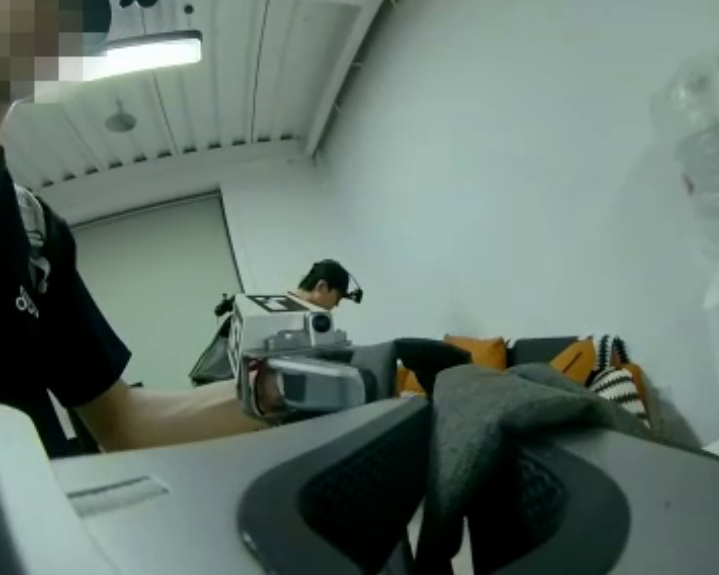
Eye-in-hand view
Input: How far is the surface at (462,126) from where the picture was taken? Use millimeters. Leave out the unit.
Output: 1247
Input: Find the distance between the surface at (412,320) and the camera. Use millimeters. Leave out the unit.
Output: 2260
Input: Measured from the camera, is the surface at (539,59) farther than the surface at (588,329)?
Output: no
Input: Please report the distance between the lens and the surface at (549,181). Use millimeters. Leave out the unit.
Output: 930
Input: Is the surface at (294,96) less than 5000 mm away from where the picture was taken?
Output: yes
